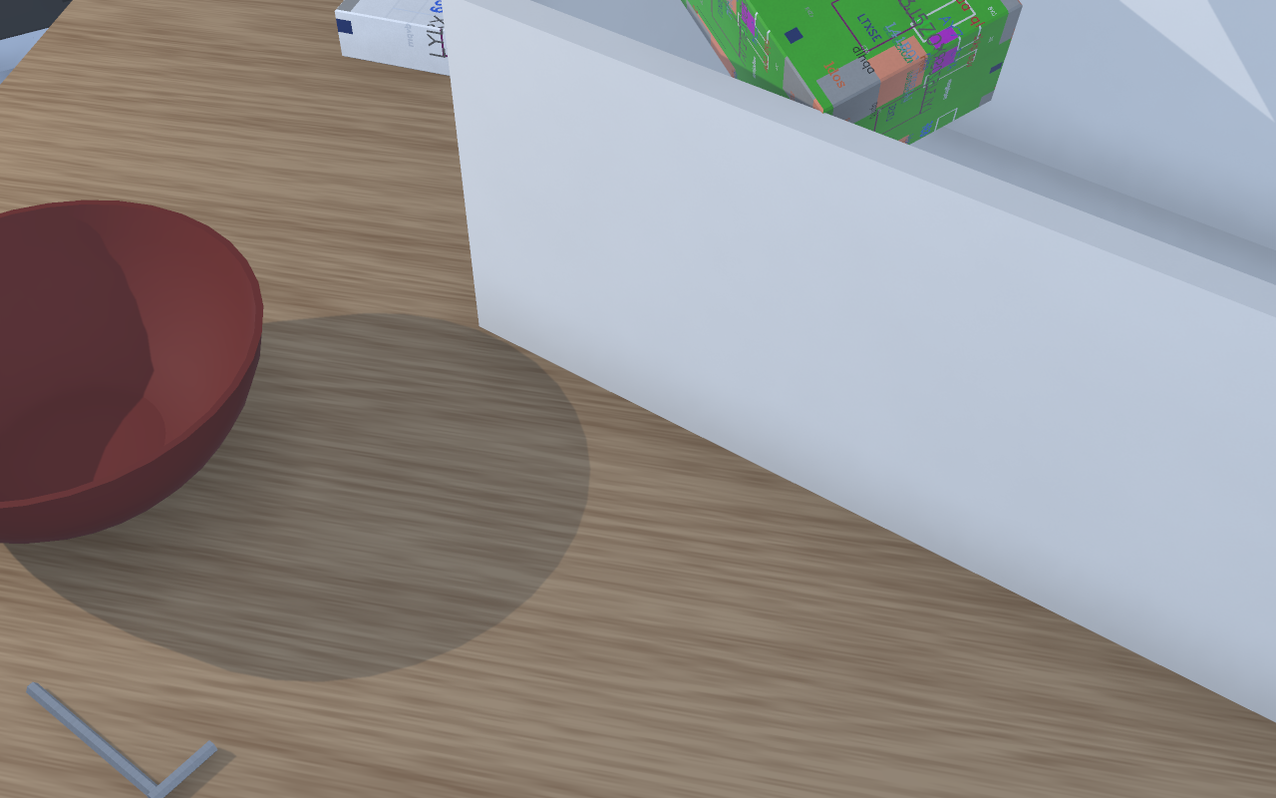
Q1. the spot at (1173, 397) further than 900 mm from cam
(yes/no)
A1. no

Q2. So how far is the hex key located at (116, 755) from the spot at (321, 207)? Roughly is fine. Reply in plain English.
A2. Estimated: 309 mm.

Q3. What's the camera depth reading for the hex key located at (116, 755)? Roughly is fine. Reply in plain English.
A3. Maybe 556 mm.

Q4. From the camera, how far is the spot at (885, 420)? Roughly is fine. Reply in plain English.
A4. Around 589 mm.

